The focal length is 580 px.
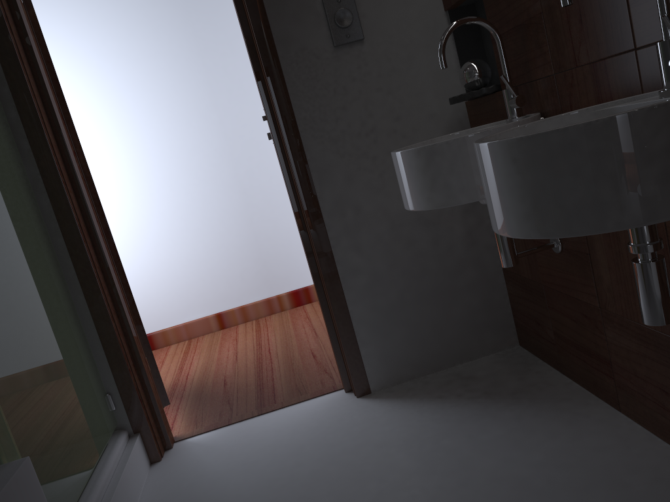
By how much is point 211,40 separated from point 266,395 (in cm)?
214

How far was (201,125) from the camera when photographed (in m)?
3.49

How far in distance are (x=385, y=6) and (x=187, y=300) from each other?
7.45 feet

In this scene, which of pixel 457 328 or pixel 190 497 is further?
pixel 457 328

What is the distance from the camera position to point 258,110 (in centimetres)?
352

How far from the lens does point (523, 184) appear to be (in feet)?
3.01

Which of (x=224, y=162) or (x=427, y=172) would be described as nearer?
(x=427, y=172)

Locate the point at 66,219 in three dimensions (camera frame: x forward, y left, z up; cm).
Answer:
(195, 90, 10)

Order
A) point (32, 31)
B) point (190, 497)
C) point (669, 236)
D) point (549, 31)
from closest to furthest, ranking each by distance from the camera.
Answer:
point (669, 236)
point (549, 31)
point (190, 497)
point (32, 31)

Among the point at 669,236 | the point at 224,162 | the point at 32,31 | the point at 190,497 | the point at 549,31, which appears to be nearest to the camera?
the point at 669,236

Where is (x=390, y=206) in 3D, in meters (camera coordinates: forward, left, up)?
(2.10, -0.20, 0.16)

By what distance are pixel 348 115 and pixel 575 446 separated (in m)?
1.26

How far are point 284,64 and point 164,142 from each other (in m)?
1.72

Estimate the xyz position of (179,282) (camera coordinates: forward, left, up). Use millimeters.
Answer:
(3602, 965, -193)

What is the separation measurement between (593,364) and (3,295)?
165cm

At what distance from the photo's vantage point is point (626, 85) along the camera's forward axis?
1216 mm

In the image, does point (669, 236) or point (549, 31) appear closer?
point (669, 236)

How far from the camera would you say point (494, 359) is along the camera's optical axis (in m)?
2.20

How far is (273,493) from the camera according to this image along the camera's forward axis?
5.62 ft

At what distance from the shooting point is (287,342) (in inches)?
121

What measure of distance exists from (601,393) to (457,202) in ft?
2.49

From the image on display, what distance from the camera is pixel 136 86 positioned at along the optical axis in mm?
3406

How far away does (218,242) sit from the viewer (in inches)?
142
